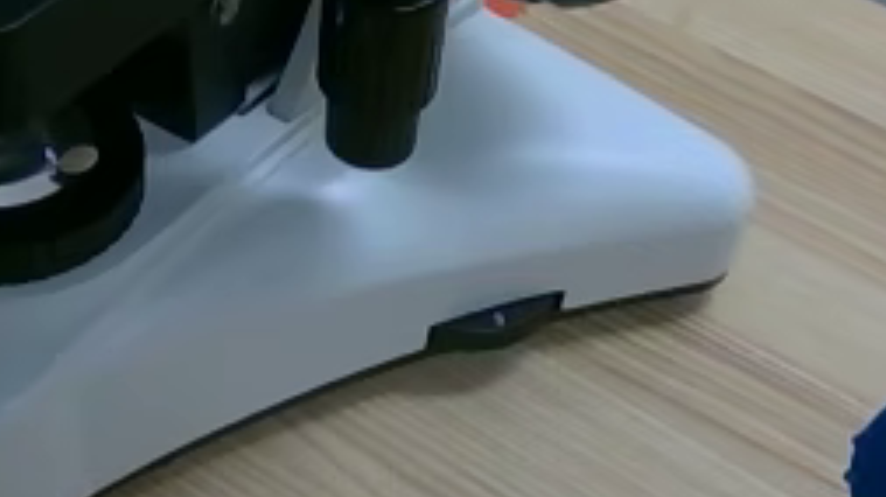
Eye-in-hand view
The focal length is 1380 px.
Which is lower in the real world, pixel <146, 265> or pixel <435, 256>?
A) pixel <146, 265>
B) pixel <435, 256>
B
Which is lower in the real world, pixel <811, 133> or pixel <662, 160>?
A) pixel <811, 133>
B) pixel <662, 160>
A
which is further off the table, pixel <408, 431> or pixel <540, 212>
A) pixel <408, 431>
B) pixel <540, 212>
B
